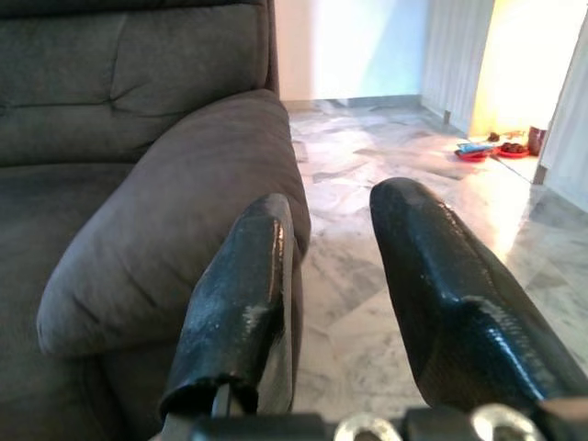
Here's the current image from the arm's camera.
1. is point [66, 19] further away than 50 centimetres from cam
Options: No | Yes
Yes
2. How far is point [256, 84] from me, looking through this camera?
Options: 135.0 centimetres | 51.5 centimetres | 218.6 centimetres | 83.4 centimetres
83.4 centimetres
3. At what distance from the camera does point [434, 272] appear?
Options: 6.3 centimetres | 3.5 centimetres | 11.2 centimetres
6.3 centimetres
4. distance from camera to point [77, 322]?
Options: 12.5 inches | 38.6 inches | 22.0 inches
12.5 inches
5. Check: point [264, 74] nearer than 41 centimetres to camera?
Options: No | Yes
No
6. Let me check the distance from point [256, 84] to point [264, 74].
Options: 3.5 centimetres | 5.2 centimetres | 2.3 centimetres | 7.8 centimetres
3.5 centimetres
